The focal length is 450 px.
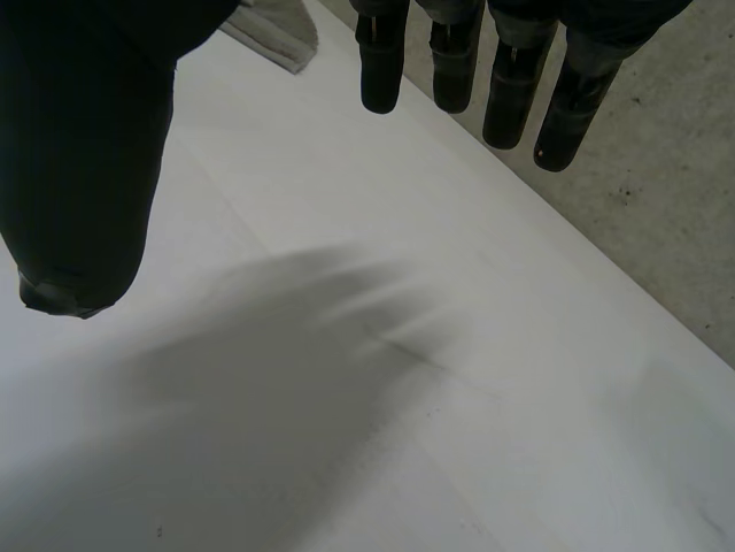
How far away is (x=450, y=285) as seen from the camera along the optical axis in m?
0.301

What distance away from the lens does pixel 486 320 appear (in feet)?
0.965

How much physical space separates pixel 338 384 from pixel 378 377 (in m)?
0.023

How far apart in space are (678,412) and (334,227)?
1.023 ft

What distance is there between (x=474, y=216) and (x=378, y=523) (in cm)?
32.2

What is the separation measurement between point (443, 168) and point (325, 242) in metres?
0.264

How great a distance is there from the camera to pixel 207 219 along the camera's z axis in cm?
21.7

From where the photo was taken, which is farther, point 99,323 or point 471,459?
point 471,459

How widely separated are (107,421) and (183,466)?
2.5cm

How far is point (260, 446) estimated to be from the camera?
0.149 meters

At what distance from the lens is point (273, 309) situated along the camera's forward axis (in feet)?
0.649

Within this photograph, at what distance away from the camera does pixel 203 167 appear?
246mm

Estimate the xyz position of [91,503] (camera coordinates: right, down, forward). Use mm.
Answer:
(-69, 58, 113)

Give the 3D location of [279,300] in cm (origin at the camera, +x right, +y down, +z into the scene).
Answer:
(-3.8, 1.3, 20.4)

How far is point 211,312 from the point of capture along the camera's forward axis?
0.179 meters

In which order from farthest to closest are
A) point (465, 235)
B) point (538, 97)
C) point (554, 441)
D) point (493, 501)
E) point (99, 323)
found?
point (538, 97), point (465, 235), point (554, 441), point (493, 501), point (99, 323)

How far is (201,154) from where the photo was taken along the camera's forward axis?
25.3 cm

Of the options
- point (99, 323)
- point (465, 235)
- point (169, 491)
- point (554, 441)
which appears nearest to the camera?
point (169, 491)

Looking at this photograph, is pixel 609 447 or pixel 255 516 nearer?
pixel 255 516

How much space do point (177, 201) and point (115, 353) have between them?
3.60 inches

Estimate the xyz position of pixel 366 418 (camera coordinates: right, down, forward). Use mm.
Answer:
(1, 59, 183)

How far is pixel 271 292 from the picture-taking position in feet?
0.672

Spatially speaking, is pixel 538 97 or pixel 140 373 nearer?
pixel 140 373
